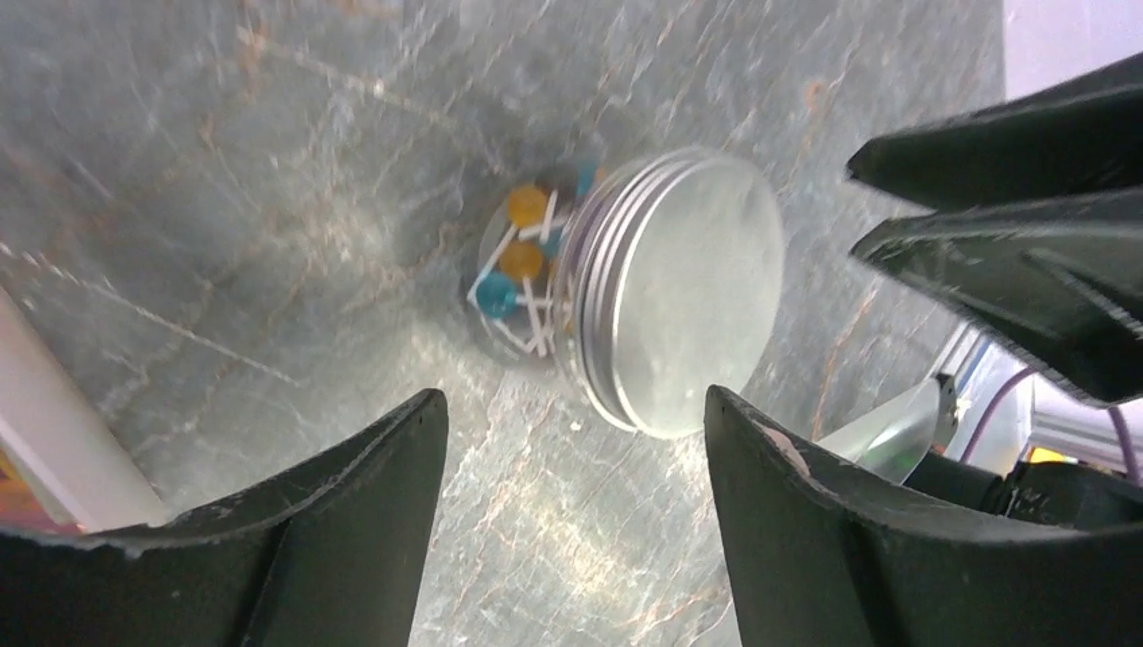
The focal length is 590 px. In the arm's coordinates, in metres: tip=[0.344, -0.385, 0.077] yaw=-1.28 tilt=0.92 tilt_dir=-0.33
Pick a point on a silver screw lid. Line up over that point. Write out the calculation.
Silver screw lid: at (693, 289)
Where the gripper would land: (459, 354)
Offset right in the picture ≈ 0.034 m
Offset up in the picture ≈ 0.026 m
Picture right, in the arm's axes = (cos(yaw), sin(yaw)) = (cos(-1.28), sin(-1.28)) = (0.287, -0.958)
Picture up, in the arm's axes = (-sin(yaw), cos(yaw)) = (0.958, 0.287)
Move = offset right * picture right + offset up * picture up = 0.034 * (0.287, -0.958) + 0.026 * (0.958, 0.287) = (0.035, -0.025) m
Goal = tip + move = (0.344, -0.385) + (0.035, -0.025) = (0.379, -0.410) m
Distance to move = sqrt(0.035^2 + (-0.025)^2) = 0.043 m
Already lined up (within 0.02 m)? 0.043 >= 0.02, so no
